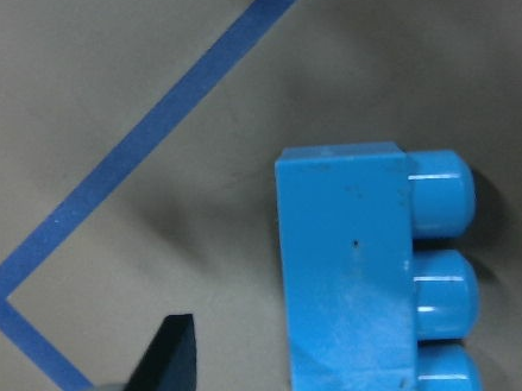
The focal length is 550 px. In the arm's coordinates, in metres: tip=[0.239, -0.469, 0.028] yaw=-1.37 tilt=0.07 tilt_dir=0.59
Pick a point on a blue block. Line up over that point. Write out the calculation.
Blue block: at (366, 297)
Spot straight below the gripper: (367, 324)
Gap right in the picture ≈ 0.001 m
Gap up in the picture ≈ 0.009 m
Picture right, in the arm's axes = (cos(yaw), sin(yaw)) = (cos(-1.37), sin(-1.37)) = (0.199, -0.980)
Picture up, in the arm's axes = (-sin(yaw), cos(yaw)) = (0.980, 0.199)
Move = gap right * picture right + gap up * picture up = 0.001 * (0.199, -0.980) + 0.009 * (0.980, 0.199) = (0.009, 0.001) m
New position = tip + move = (0.239, -0.469) + (0.009, 0.001) = (0.248, -0.468) m
Distance to move = sqrt(0.009^2 + 0.001^2) = 0.009 m
Lined up to begin with (within 0.02 m)? 0.009 < 0.02, so yes
